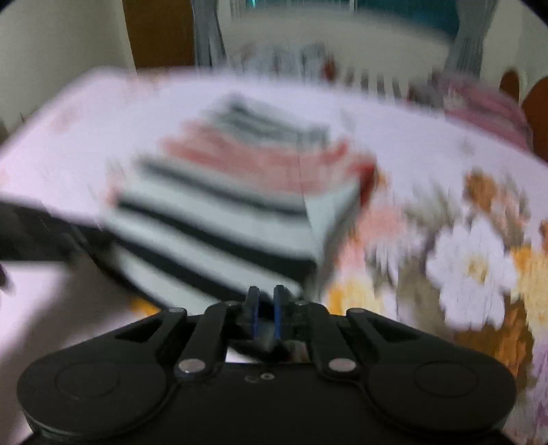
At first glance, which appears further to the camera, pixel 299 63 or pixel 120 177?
pixel 299 63

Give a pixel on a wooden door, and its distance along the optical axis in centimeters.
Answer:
(160, 30), 153.0 centimeters

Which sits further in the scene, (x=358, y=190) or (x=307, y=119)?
(x=307, y=119)

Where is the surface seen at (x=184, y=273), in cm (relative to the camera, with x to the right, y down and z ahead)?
(-7.4, 3.5, 20.7)

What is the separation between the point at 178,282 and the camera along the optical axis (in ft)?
0.663

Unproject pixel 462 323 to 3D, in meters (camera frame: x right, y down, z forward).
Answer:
(0.172, 0.081, 0.169)

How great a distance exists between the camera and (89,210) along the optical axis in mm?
261

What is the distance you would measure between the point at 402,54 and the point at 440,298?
1756mm

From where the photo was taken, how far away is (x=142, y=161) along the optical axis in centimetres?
31.1

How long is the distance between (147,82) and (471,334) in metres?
0.798

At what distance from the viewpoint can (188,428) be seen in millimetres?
35

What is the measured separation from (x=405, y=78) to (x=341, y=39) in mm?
507

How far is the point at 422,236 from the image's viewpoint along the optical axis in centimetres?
23.2

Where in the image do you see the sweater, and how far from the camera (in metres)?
(223, 212), 0.249 metres

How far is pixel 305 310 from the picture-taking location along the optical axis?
0.096 metres

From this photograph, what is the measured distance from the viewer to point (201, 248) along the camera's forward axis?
223 millimetres

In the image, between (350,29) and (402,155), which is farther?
(350,29)

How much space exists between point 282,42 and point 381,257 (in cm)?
184.3

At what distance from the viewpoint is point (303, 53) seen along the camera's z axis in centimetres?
114.7
